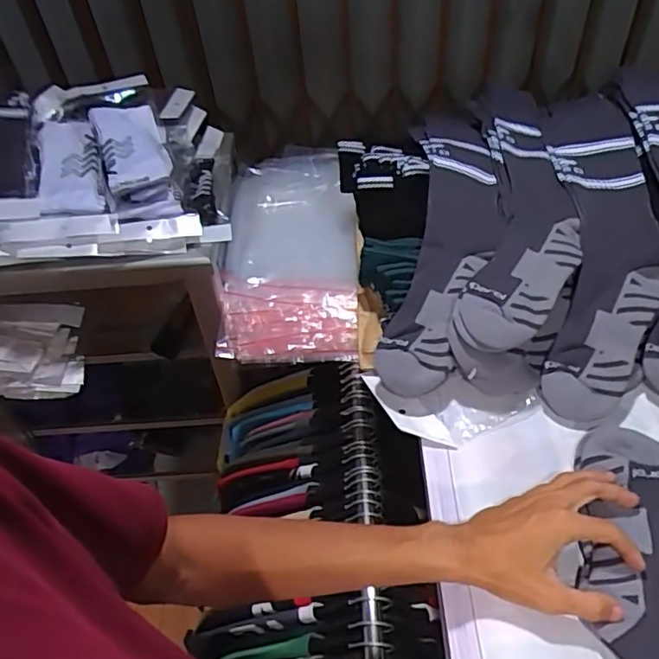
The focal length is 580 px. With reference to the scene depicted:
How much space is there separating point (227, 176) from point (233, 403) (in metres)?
0.395

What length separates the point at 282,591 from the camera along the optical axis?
47.6 centimetres

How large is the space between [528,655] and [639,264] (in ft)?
1.298

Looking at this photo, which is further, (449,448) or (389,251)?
(389,251)

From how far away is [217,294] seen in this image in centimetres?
87.1

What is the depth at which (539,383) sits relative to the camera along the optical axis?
0.612 meters

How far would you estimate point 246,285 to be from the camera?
2.884 feet

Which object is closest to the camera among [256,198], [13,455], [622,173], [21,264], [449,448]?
[13,455]

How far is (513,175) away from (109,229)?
21.06 inches

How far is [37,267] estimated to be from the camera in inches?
32.06

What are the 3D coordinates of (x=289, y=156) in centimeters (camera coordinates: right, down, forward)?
(-7.7, -33.0, 110.1)

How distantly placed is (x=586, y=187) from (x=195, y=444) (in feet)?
3.732

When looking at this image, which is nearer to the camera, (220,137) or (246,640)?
(246,640)

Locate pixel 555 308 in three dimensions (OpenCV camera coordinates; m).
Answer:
(0.241, -0.023, 0.615)

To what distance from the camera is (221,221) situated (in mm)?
861

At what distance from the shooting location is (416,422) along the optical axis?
0.613 meters

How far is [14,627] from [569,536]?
1.310 ft

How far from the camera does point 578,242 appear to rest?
623 mm

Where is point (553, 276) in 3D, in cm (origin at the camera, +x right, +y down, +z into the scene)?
(22.9, -5.5, 59.3)

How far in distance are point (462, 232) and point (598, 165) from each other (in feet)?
0.647

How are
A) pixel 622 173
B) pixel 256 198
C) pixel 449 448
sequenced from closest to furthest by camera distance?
1. pixel 449 448
2. pixel 622 173
3. pixel 256 198

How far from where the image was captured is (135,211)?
80.4 cm

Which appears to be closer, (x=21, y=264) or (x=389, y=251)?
(x=389, y=251)
